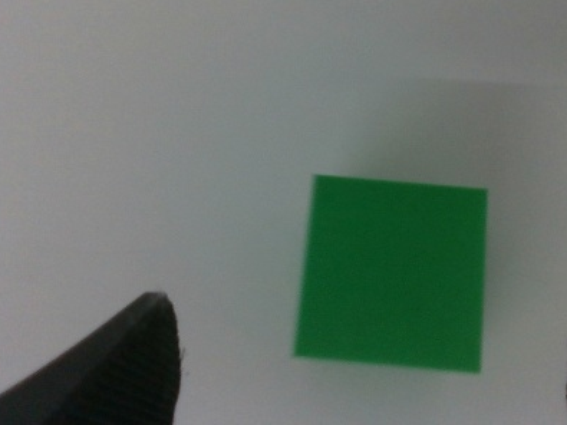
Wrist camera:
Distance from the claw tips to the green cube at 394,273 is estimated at 6.0 cm.
